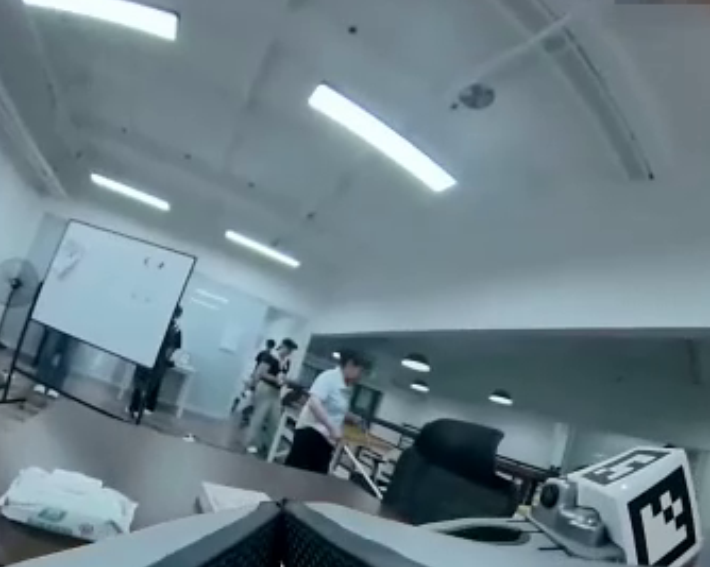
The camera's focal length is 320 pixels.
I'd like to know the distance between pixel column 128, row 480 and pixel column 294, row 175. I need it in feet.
14.1 ft
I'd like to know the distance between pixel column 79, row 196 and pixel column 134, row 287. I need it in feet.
13.9 ft
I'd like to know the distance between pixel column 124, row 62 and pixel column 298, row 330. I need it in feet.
16.1 ft
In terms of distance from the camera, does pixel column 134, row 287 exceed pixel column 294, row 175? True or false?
False
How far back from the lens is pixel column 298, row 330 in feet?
19.5 ft
